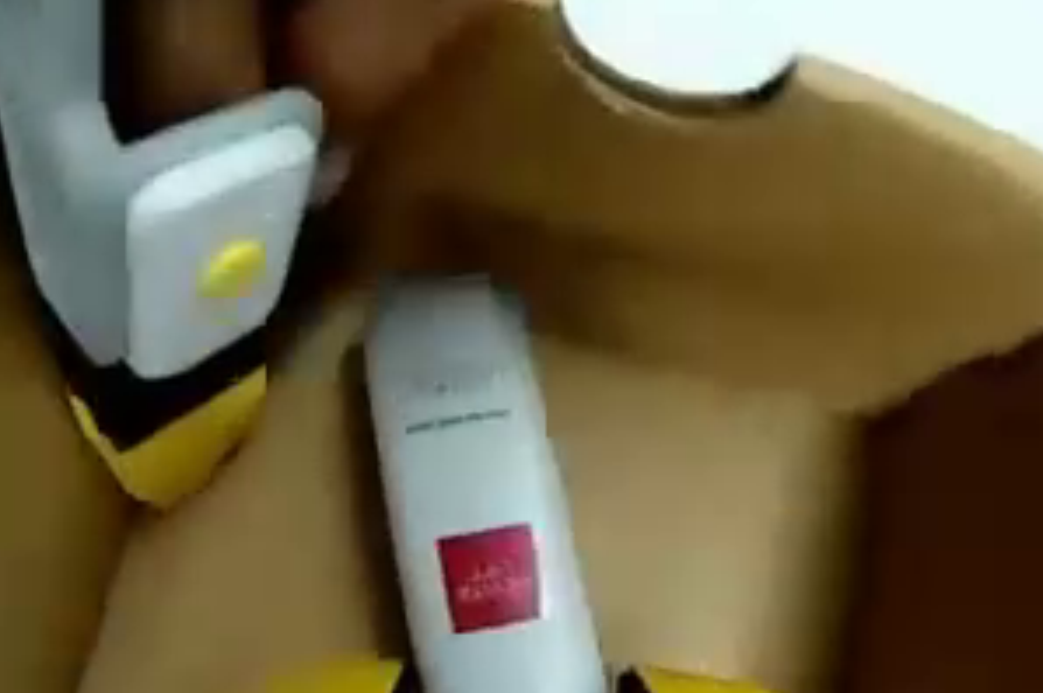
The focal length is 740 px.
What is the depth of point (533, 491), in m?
0.113
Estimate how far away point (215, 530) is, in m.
0.136
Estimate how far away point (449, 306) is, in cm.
12.6
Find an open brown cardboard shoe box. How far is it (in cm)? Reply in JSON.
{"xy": [960, 502], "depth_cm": 11.4}
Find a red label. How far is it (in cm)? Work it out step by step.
Pixel: (488, 575)
Opposite edges: (443, 587), (536, 571)
Size in pixels = √((536 - 443)² + (587 - 571)²) = 94 px
Physical size ≈ 1.4 cm
Depth = focal length · physical size / size in pixels = 740 · 1.4 / 94 = 11.0 cm
